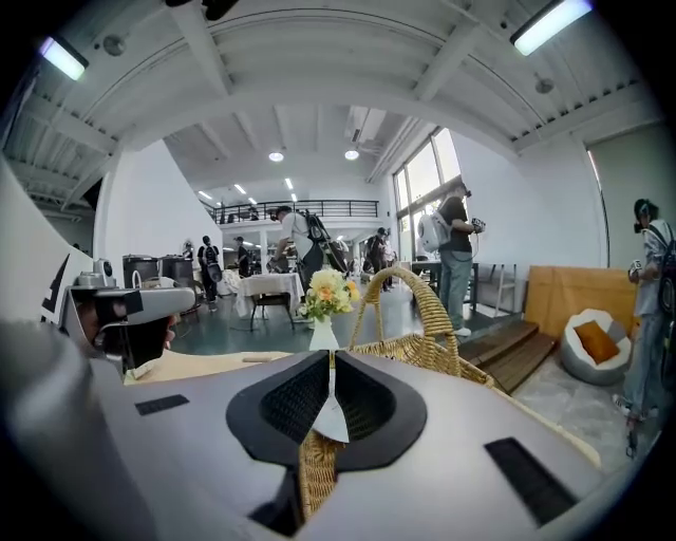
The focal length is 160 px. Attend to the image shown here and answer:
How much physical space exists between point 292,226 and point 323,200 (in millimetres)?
5060

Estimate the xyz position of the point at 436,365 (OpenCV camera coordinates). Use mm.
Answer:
(144, 133, 186)

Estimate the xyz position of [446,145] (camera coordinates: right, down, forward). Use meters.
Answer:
(2.754, -3.144, 2.876)

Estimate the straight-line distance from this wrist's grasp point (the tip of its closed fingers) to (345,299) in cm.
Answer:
35.1

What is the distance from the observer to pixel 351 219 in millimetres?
6240

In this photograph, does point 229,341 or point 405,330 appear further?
point 405,330

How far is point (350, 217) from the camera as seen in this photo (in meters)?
6.247

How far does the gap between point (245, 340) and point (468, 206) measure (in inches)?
166.98

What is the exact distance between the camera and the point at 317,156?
5498 millimetres

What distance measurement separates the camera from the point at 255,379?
0.062 metres

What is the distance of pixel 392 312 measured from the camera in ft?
8.006

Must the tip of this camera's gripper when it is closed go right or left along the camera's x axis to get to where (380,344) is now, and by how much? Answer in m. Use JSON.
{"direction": "right", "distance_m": 0.079}

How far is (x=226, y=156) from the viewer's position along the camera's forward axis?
15.173ft

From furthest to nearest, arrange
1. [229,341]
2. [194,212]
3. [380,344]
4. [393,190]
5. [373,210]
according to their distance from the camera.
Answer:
1. [373,210]
2. [393,190]
3. [194,212]
4. [229,341]
5. [380,344]

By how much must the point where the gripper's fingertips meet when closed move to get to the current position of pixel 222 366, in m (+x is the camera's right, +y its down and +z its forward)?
(-0.405, 0.292, 0.354)

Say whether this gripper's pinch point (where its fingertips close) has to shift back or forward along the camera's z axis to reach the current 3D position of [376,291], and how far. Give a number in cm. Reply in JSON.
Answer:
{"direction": "forward", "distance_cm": 10.0}

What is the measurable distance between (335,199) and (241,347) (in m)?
6.243

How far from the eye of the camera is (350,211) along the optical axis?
6.355 m

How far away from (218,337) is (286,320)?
91.6cm

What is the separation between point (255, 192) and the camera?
5780 millimetres

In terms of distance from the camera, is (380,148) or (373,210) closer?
(380,148)

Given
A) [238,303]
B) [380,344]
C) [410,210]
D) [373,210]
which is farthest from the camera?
[373,210]

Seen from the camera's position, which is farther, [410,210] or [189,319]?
[410,210]

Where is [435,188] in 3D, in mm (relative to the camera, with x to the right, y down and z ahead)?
(2625, -2177, 3511)

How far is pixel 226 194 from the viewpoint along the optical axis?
5.562 metres

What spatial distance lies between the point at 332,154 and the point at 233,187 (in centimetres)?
421.6

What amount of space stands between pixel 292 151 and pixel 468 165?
5.815 meters
